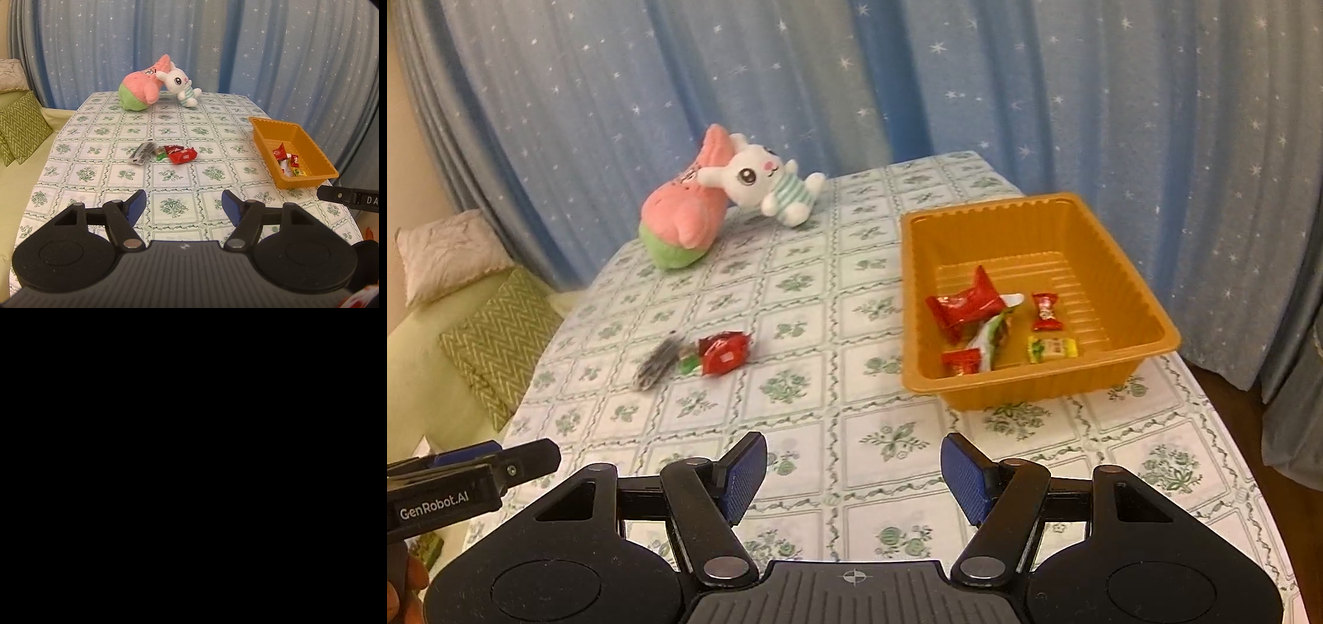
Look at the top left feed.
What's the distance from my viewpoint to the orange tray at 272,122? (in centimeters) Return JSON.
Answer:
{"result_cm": 52.4}
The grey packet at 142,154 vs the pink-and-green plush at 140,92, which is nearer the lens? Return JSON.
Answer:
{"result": "grey packet"}
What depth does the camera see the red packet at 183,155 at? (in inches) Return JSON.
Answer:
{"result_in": 16.4}
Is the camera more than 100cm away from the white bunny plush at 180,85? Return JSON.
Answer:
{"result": false}
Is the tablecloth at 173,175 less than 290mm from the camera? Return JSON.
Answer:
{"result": false}
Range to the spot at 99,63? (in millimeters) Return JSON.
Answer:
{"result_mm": 855}
